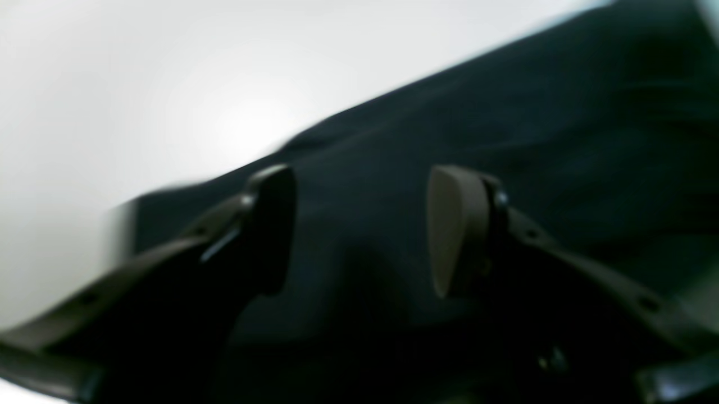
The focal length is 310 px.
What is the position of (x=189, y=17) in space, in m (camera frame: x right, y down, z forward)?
(-0.135, -0.144, 0.232)

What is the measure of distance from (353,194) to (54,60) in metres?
0.274

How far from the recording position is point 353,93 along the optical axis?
203 millimetres

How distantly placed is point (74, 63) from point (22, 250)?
0.147 metres

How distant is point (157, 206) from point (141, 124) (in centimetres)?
6.5

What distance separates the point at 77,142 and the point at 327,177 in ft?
0.654

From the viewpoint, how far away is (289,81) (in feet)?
0.696

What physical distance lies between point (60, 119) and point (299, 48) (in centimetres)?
19.2

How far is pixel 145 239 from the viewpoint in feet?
0.666

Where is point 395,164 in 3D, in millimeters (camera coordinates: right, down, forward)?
(18, -24, 180)

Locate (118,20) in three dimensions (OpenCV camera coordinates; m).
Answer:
(-0.196, -0.147, 0.239)

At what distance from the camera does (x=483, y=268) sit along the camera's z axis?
0.280 ft

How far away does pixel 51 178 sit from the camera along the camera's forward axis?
0.221 meters

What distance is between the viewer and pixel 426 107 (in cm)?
18.7

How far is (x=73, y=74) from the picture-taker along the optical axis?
9.24 inches

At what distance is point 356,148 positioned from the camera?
183mm

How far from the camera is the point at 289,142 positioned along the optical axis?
20.0 cm

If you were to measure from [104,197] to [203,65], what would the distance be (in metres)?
0.117
